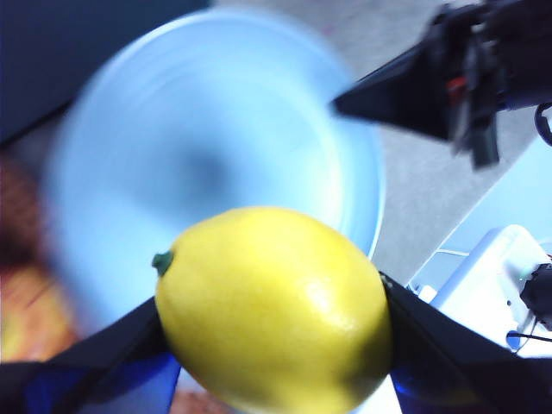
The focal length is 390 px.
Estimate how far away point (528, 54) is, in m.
0.187
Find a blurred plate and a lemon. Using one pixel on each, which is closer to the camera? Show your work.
Blurred plate: at (216, 155), depth ≈ 25.0 cm
Lemon: at (274, 309), depth ≈ 8.6 cm
Depths: 8.6 < 25.0
Closer: lemon
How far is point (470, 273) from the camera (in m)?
0.417
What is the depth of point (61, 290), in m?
0.244
